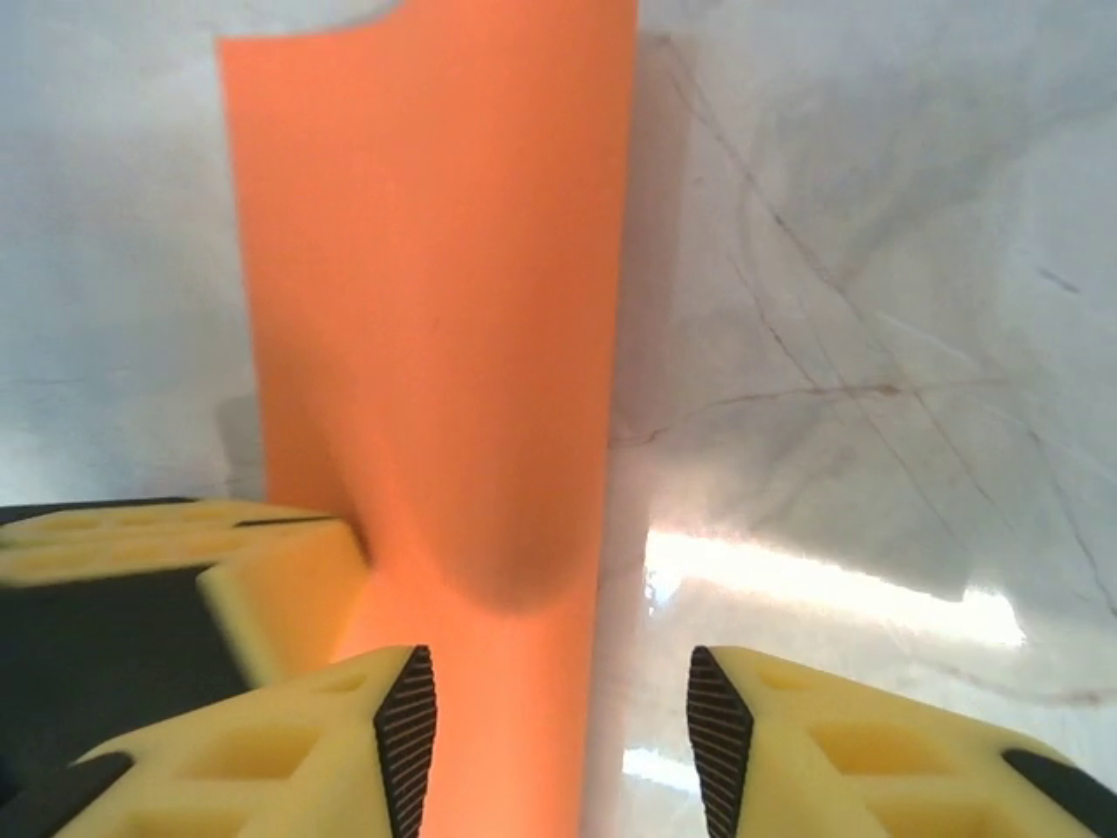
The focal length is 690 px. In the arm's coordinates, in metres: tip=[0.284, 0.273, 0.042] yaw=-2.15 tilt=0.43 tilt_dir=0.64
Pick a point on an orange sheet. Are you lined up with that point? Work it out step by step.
Orange sheet: at (428, 156)
Going straight down, the gripper lands at: (636, 561)
Gap right in the picture ≈ -0.037 m
Gap up in the picture ≈ 0.070 m
Picture right, in the arm's axes = (cos(yaw), sin(yaw)) = (cos(-2.15), sin(-2.15)) = (-0.547, -0.837)
Picture up, in the arm's axes = (-sin(yaw), cos(yaw)) = (0.837, -0.547)
Move = gap right * picture right + gap up * picture up = -0.037 * (-0.547, -0.837) + 0.070 * (0.837, -0.547) = (0.079, -0.007) m
Goal = tip + move = (0.284, 0.273) + (0.079, -0.007) = (0.363, 0.266) m
Distance to move = sqrt(0.079^2 + (-0.007)^2) = 0.079 m
Lined up (within 0.02 m)? 0.079 >= 0.02, so no
